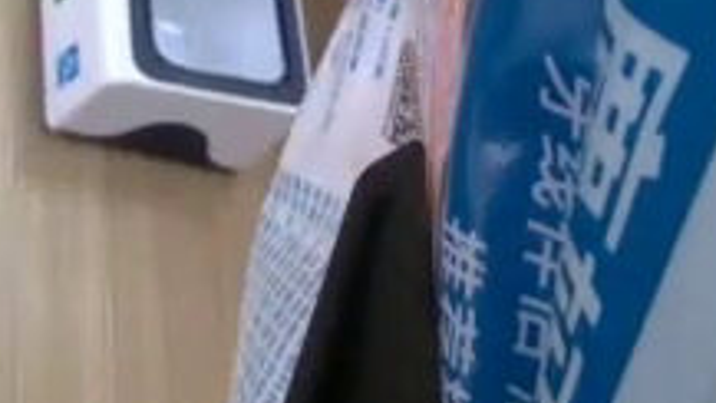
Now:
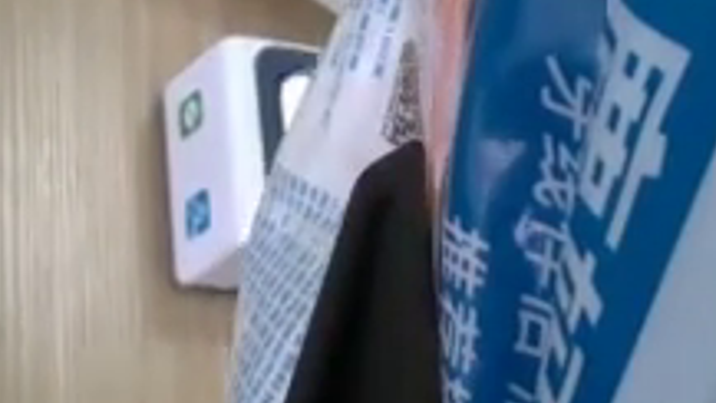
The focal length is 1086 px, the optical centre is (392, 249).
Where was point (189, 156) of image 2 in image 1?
[62, 18]
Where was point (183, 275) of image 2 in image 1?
[52, 121]
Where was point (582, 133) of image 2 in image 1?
on the gripper
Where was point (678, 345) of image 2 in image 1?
on the gripper
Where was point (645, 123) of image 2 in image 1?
on the gripper
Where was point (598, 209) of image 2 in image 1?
on the gripper
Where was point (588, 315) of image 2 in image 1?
on the gripper
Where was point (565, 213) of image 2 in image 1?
on the gripper
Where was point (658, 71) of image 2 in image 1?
on the gripper
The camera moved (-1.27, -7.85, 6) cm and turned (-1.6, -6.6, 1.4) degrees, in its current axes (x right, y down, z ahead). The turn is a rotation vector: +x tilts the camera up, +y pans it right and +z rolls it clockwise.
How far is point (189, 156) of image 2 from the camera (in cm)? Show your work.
Match in image 1: (62, 18)
Lens distortion: small
Corrected for the turn = (62, 18) rotated by (1.6, 6.6, -1.4) degrees = (187, -1)
Disparity in y = -1 - 156 = -157 px
Pixels from centre = -1 - 249 = -250 px
Depth = (focal length × move down - pixels from centre × move ahead) / disparity = (1086 × (-7.85) - (-250) × 6) / (-157) = (-8525.1 - (-1500)) / (-157) = -7025.1 / (-157) = 44.7 cm
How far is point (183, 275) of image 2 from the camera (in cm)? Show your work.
Match in image 1: (52, 121)
Lens distortion: small
Corrected for the turn = (52, 121) rotated by (1.6, 6.6, -1.4) degrees = (181, 101)
Disparity in y = 101 - 275 = -174 px
Pixels from centre = 101 - 249 = -148 px
Depth = (focal length × move down - pixels from centre × move ahead) / disparity = (1086 × (-7.85) - (-148) × 6) / (-174) = (-8525.1 - (-888)) / (-174) = -7637.1 / (-174) = 43.9 cm
